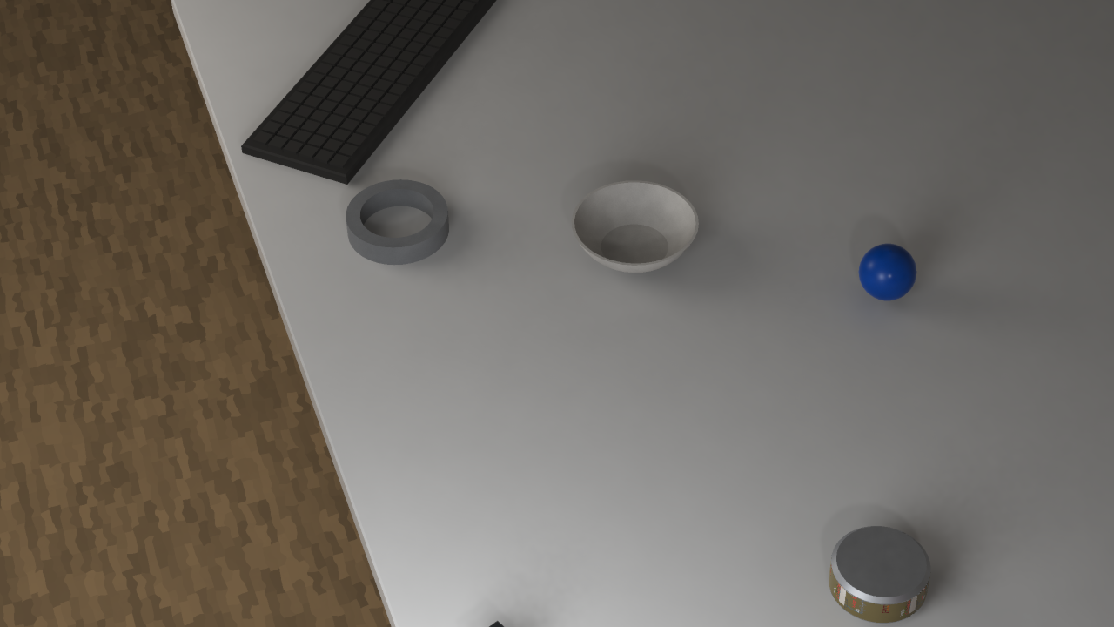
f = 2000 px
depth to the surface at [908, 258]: 1.96 m
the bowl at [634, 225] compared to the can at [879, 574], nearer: the can
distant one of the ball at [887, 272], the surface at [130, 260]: the surface at [130, 260]
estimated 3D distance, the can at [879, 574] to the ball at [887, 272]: 0.36 m
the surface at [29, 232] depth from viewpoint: 3.27 m
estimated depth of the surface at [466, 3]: 2.33 m
